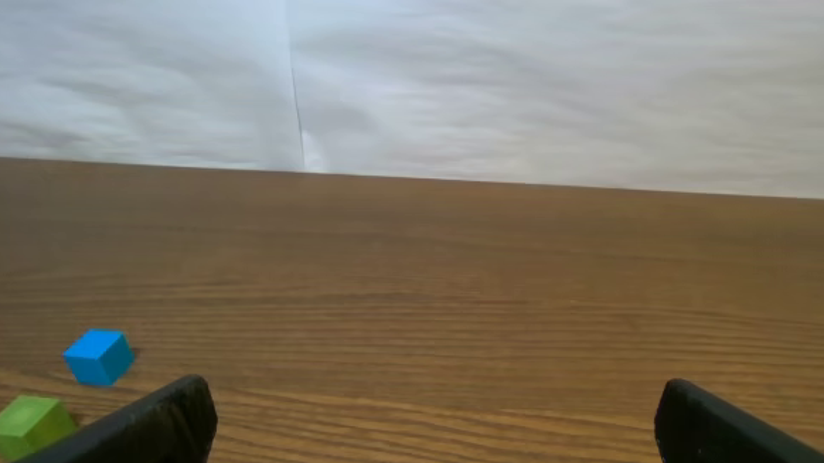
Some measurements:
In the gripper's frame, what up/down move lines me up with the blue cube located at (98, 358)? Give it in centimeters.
13 centimeters down
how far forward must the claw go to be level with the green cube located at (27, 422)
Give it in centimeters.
11 centimeters
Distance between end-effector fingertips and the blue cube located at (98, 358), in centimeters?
31 centimeters
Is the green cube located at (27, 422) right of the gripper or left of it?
Left
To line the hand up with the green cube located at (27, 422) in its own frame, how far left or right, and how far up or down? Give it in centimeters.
23 centimeters to the left / 13 centimeters down
